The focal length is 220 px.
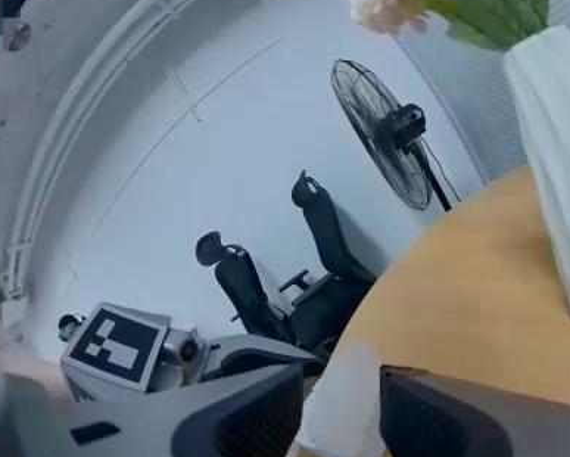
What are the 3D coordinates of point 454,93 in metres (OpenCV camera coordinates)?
(0.856, -0.771, 0.892)

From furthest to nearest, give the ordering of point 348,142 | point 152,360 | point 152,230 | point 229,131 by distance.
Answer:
1. point 152,230
2. point 229,131
3. point 348,142
4. point 152,360

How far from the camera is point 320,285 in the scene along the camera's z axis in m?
0.971

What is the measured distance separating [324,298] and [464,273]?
0.946 metres

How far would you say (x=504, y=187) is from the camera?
35.2 centimetres

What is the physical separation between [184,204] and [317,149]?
111.8 cm

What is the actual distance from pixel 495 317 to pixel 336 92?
4.104 ft

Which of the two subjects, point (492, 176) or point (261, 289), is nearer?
point (492, 176)

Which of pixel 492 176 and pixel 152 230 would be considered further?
pixel 152 230

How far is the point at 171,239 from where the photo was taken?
188.5 cm

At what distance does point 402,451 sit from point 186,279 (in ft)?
6.831

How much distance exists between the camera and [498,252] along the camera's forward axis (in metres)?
0.216

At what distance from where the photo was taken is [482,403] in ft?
0.142

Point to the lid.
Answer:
[342, 412]

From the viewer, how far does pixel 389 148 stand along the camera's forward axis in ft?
3.078

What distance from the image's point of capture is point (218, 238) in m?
1.495

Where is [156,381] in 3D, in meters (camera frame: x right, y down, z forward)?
(-0.098, 0.104, 0.134)

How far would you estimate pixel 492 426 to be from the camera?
31mm
